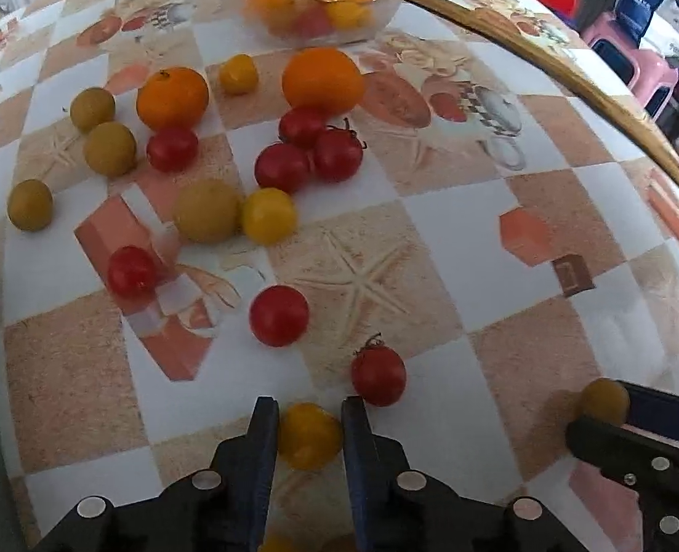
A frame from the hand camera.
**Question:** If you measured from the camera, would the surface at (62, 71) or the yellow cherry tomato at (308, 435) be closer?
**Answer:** the yellow cherry tomato at (308, 435)

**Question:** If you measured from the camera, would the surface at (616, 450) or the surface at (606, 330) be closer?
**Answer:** the surface at (616, 450)

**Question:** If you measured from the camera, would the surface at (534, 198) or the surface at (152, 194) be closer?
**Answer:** the surface at (152, 194)

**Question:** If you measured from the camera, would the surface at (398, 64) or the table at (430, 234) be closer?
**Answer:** the table at (430, 234)

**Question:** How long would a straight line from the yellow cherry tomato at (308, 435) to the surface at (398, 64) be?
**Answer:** 220 mm

